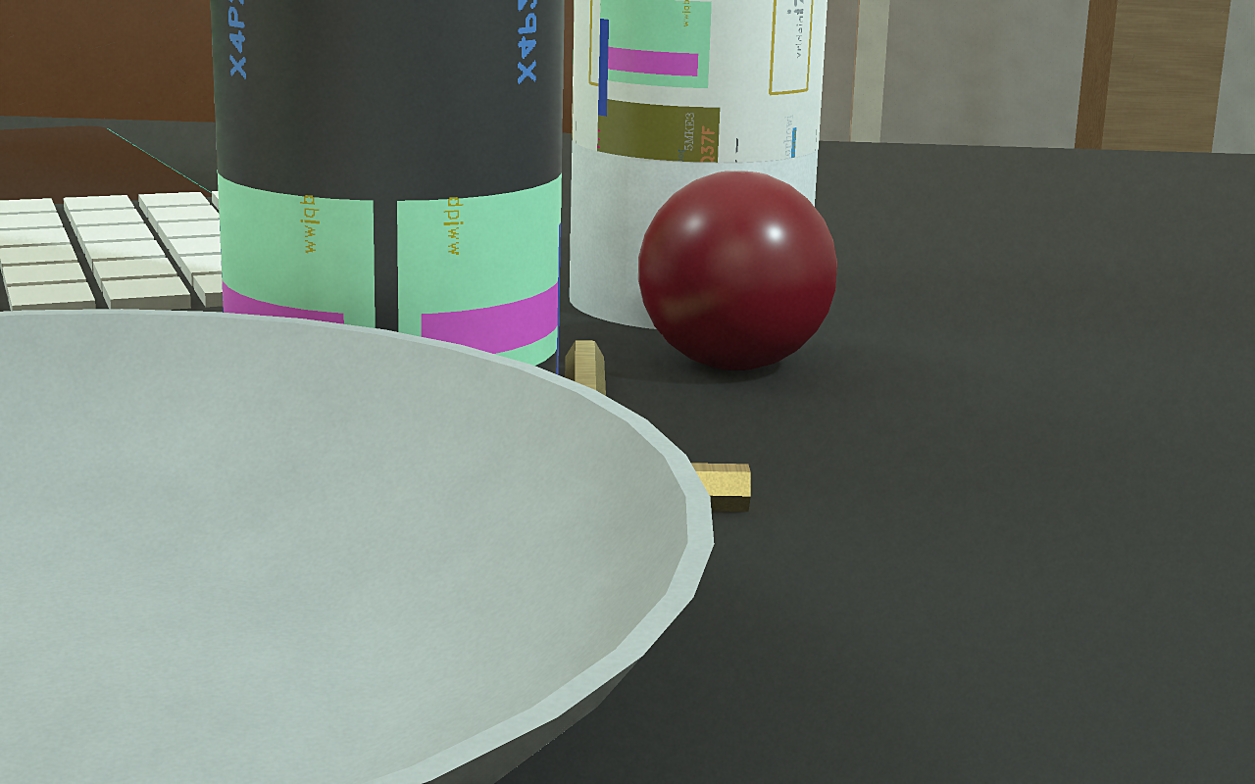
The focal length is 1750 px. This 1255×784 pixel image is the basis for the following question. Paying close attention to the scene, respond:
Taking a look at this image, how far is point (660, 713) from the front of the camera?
0.748ft

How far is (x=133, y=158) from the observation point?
0.563m

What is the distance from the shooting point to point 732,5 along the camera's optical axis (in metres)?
0.388

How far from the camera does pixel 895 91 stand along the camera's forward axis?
4.551m

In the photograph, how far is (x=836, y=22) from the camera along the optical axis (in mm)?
4677

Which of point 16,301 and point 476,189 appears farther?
point 16,301

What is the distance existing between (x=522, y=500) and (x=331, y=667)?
37mm

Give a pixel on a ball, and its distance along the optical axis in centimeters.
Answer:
[737,269], 35.6 centimeters

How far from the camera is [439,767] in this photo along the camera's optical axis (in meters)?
0.150

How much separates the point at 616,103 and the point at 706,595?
168 millimetres

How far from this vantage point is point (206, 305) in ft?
1.196

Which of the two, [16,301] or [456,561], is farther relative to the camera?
[16,301]

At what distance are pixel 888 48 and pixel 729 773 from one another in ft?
14.706

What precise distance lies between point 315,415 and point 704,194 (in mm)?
117

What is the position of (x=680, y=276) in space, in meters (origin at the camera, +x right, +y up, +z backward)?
(0.011, 0.024, -0.360)

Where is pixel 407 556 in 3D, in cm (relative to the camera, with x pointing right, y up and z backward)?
(-3.2, -2.4, -25.1)

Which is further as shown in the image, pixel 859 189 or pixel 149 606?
pixel 859 189

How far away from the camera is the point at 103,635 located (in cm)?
23.7
